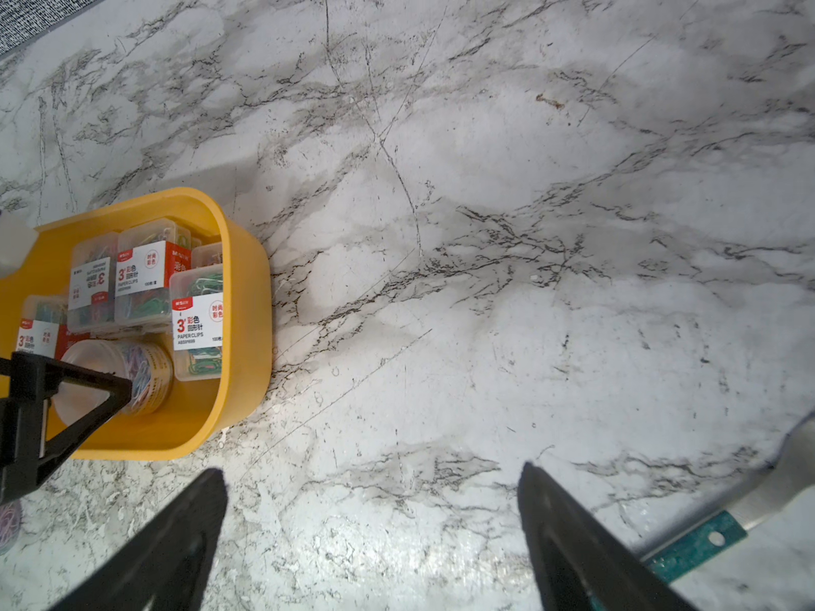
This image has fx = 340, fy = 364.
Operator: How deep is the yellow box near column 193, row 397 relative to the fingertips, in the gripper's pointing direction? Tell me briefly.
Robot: 15.4 cm ahead.
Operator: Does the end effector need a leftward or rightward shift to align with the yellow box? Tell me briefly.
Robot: Left, no doubt.
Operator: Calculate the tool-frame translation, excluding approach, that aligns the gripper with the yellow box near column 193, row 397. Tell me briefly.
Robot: Move 14.9 cm left and 10.8 cm down.
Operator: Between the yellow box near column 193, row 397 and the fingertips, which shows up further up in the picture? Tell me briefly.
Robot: In the picture, the yellow box near column 193, row 397 appears further up.
